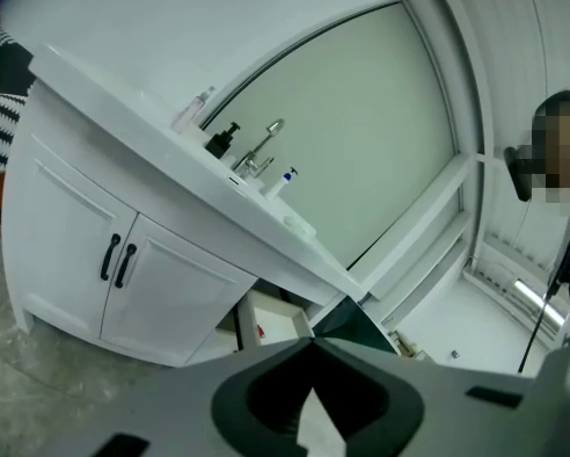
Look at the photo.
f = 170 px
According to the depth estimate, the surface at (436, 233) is 1.74m from the camera.
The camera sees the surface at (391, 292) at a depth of 1.90m.
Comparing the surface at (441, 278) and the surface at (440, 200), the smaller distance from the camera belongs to the surface at (440, 200).
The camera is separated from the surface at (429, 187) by 1.35m.
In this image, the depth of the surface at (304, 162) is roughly 0.98m.
